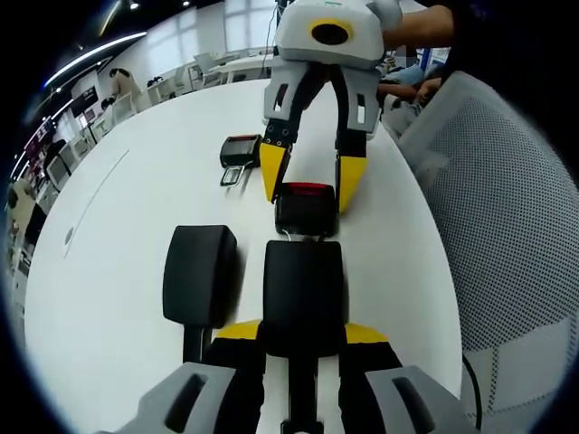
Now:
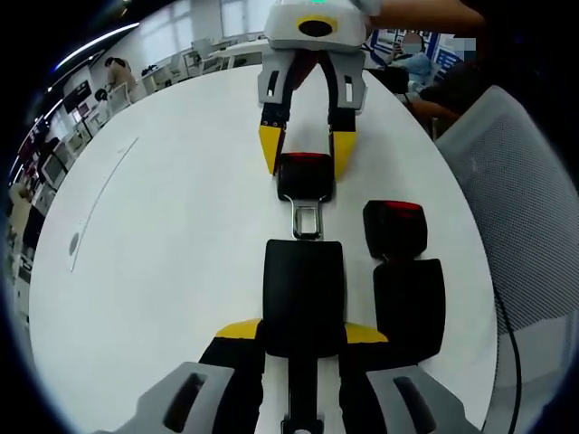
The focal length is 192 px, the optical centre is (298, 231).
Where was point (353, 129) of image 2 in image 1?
moved
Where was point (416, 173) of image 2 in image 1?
hidden
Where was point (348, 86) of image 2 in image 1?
moved
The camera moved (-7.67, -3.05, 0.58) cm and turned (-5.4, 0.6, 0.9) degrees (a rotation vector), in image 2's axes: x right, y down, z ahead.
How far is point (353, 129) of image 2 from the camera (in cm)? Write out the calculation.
Same point in image 1: it moved, so can't triangulate
Depth ≈ 15.5 cm
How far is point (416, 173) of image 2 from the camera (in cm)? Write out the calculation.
Same point in image 1: hidden, so can't triangulate
Depth ≈ 20.8 cm
